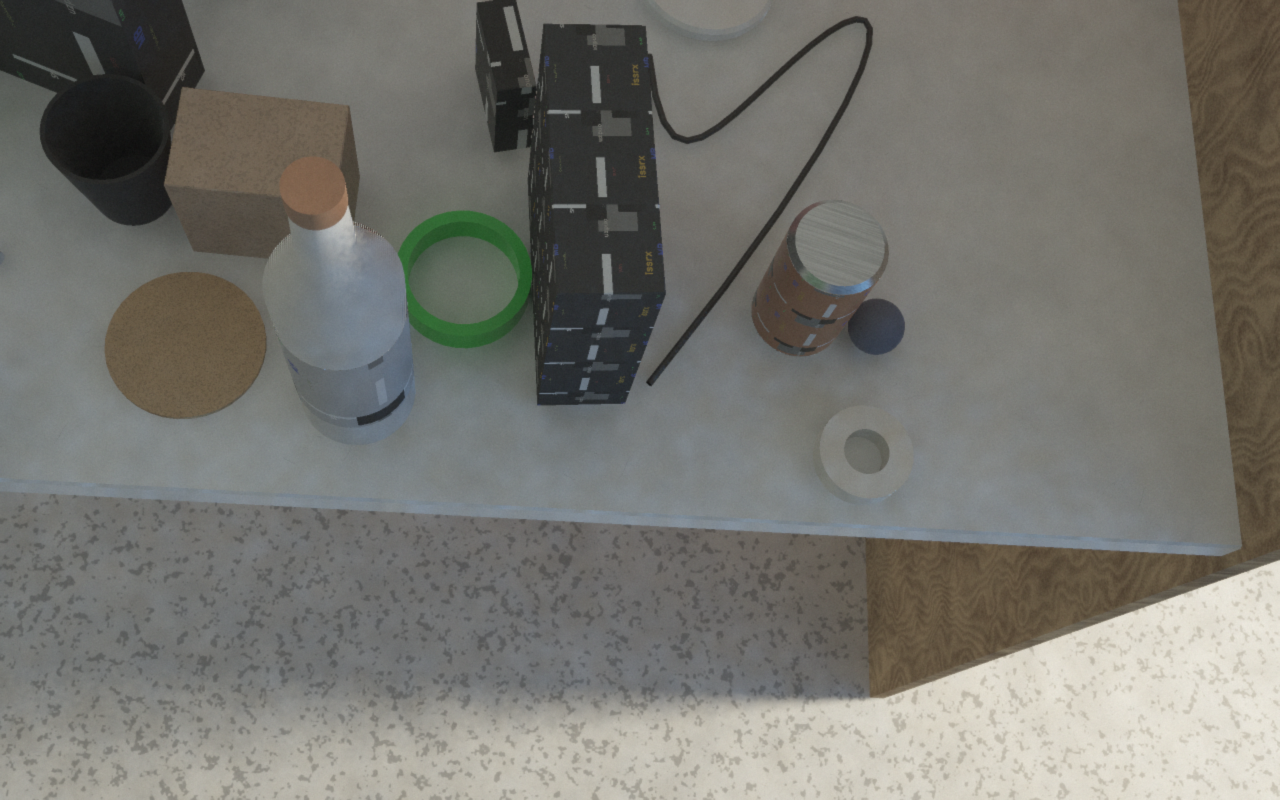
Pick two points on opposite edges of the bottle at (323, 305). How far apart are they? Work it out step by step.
Actual size ≈ 7.4 cm
Endpoints: (273, 323), (404, 277)
Apparent size = sqrt((404 - 273)^2 + (323 - 277)^2) = 139 px
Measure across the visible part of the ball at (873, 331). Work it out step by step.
Actual size ≈ 3.8 cm
Endpoints: (861, 349), (893, 305)
Apparent size = sqrt((893 - 861)^2 + (349 - 305)^2) = 54 px
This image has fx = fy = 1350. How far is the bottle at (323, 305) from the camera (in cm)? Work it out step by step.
Depth = focal length * actual size / apparent size = 1350 * 7.4 / 139 = 71.9 cm
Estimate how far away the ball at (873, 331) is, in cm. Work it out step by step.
Depth = focal length * actual size / apparent size = 1350 * 3.8 / 54 = 95.0 cm
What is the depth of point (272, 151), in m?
0.850
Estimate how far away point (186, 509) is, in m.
1.788
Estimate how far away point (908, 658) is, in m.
1.673
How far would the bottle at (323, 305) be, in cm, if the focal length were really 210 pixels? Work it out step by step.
Depth = focal length * actual size / apparent size = 210 * 7.4 / 139 = 11.2 cm
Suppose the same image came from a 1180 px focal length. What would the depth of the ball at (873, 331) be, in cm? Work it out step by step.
Depth = focal length * actual size / apparent size = 1180 * 3.8 / 54 = 83.0 cm
